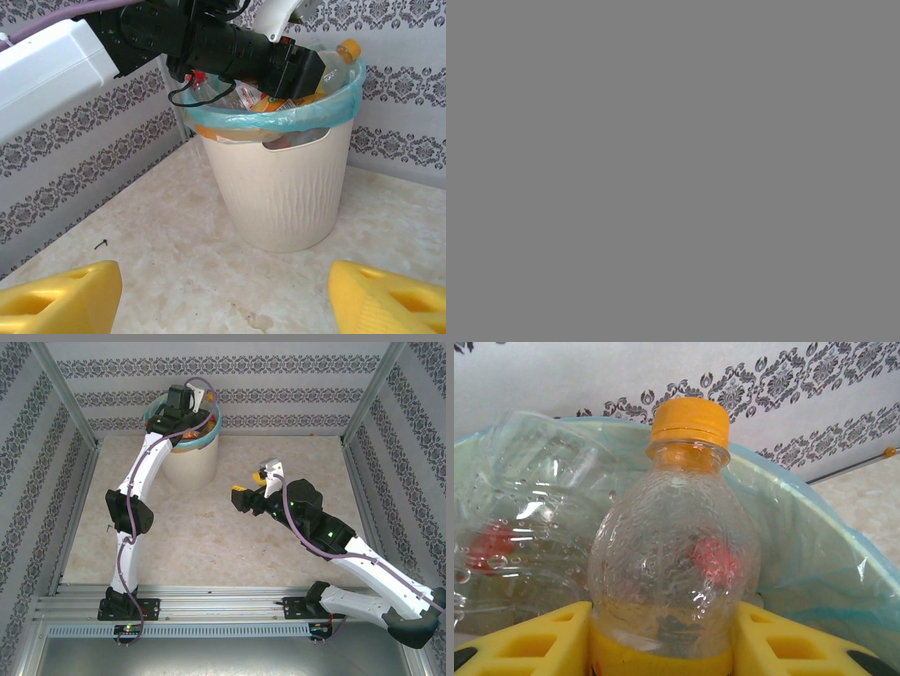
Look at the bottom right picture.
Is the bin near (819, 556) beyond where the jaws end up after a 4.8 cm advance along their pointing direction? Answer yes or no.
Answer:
no
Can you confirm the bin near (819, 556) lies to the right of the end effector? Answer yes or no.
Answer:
yes
